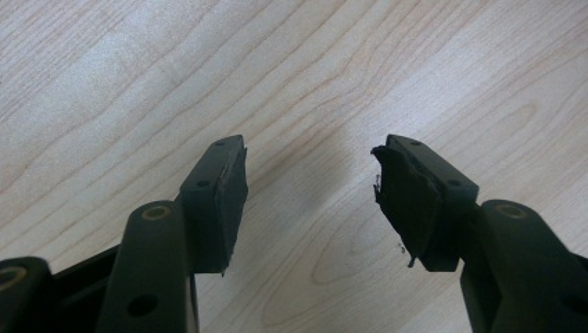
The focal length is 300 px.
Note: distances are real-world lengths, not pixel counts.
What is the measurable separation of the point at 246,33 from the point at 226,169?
0.06 metres

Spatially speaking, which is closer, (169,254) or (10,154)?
(169,254)

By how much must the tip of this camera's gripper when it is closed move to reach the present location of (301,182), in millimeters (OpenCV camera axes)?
(-2, 11, 21)

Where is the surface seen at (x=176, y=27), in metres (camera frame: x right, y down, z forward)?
(-0.045, -0.054, 0.115)

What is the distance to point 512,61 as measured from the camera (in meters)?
0.13

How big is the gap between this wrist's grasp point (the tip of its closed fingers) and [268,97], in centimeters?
3.1

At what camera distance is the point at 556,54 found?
13.1cm

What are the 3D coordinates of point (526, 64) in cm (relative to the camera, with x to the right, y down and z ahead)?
(10.2, -4.5, 13.1)

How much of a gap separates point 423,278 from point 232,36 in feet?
0.44

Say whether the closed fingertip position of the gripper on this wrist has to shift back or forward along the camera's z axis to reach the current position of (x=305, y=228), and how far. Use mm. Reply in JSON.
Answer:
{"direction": "forward", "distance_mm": 23}

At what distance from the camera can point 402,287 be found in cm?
14.0

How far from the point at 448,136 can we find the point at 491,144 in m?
0.02

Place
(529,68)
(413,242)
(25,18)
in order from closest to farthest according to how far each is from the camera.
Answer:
(413,242)
(25,18)
(529,68)

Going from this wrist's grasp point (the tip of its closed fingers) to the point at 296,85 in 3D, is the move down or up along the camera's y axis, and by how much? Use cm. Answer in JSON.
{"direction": "up", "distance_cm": 2.9}

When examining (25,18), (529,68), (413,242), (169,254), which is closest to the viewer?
(169,254)

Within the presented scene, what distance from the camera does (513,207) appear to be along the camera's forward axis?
7.3 cm

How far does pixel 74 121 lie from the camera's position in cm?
11.6

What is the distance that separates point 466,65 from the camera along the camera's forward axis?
128mm

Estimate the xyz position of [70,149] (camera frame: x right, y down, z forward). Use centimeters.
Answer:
(-8.8, -0.7, 11.7)

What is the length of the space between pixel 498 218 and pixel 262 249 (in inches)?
3.54

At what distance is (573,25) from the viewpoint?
130 mm

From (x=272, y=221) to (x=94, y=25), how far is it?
0.10 meters

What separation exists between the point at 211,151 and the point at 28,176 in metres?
0.08

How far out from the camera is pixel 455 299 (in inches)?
5.63

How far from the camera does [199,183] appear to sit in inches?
2.99

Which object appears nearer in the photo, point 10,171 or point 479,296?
point 479,296

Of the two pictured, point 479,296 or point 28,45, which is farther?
point 28,45
